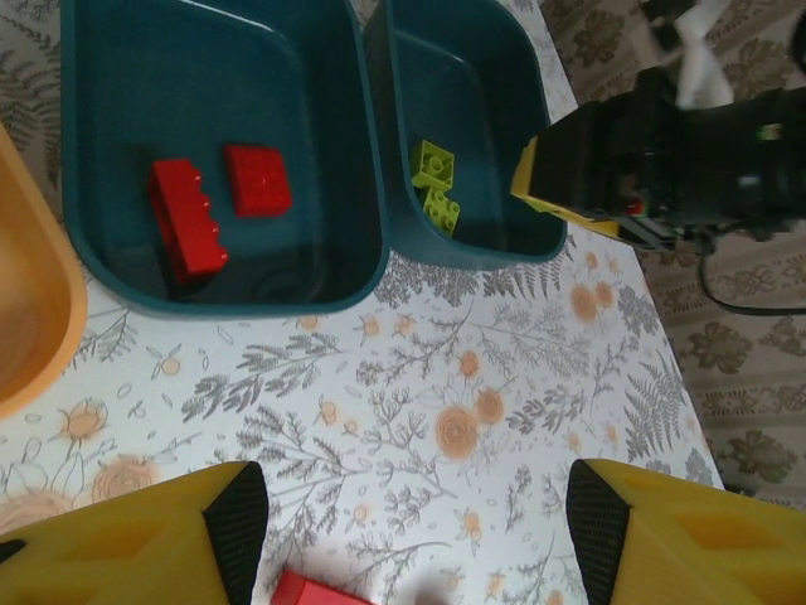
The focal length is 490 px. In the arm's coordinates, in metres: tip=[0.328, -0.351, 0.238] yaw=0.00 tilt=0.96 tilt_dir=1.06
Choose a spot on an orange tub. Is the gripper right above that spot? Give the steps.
Orange tub: at (43, 293)
Going straight down, the gripper lands at: (183, 481)
Offset right in the picture ≈ -0.079 m
Offset up in the picture ≈ 0.086 m
Picture right, in the arm's axes = (cos(yaw), sin(yaw)) = (cos(0.00), sin(0.00)) = (1.000, 0.000)
Picture up, in the arm's axes = (-sin(yaw), cos(yaw)) = (0.000, 1.000)
Move = offset right · picture right + offset up · picture up = -0.079 · (1.000, 0.000) + 0.086 · (0.000, 1.000) = (-0.079, 0.086) m
New position = tip + move = (0.328, -0.351) + (-0.079, 0.086) = (0.249, -0.265) m
Distance to move = √((-0.079)² + 0.086²) = 0.117 m
Lined up (within 0.02 m)? 0.117 ≥ 0.02, so no
